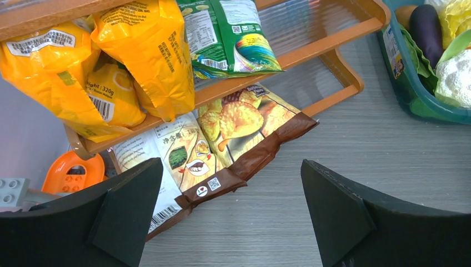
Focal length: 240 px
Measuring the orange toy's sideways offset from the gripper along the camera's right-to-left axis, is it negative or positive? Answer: Positive
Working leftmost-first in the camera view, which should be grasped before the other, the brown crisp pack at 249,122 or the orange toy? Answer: The orange toy
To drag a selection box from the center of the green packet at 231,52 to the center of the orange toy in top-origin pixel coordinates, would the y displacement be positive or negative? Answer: Positive
